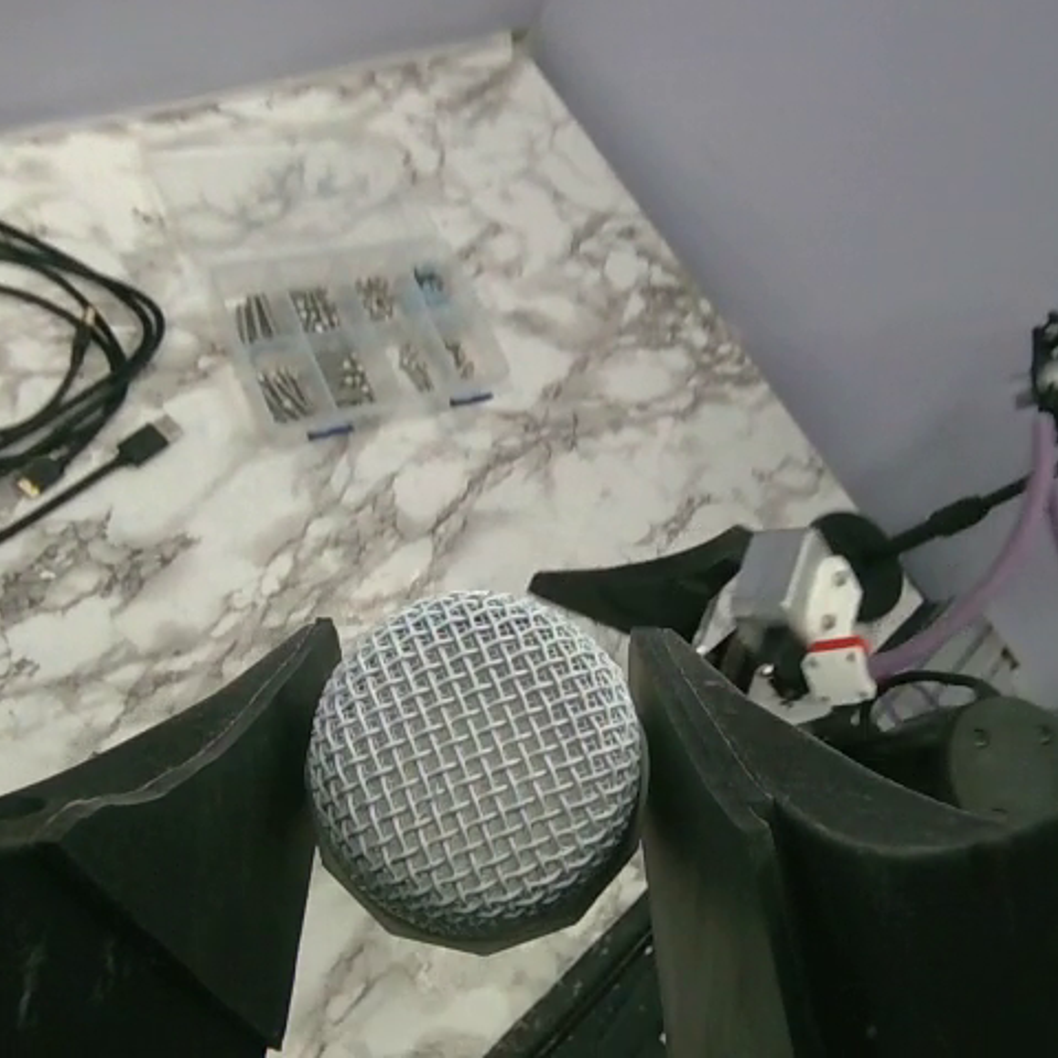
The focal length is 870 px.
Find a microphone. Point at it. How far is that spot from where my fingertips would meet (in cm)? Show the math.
Where the fingertips would meet: at (493, 648), depth: about 14.9 cm
Microphone: at (477, 765), depth: about 11.3 cm
Forward = object depth - fingertip depth = 11.3 - 14.9 = -3.6 cm
Right of the fingertips: about -0.1 cm
Down from the fingertips: about 1.1 cm
Distance = sqrt(forward^2 + right^2 + down^2) = sqrt((-3.6)^2 + (-0.1)^2 + 1.1^2) = 3.8 cm
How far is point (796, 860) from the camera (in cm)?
6.3
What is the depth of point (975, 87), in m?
0.651
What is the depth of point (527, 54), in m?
0.893
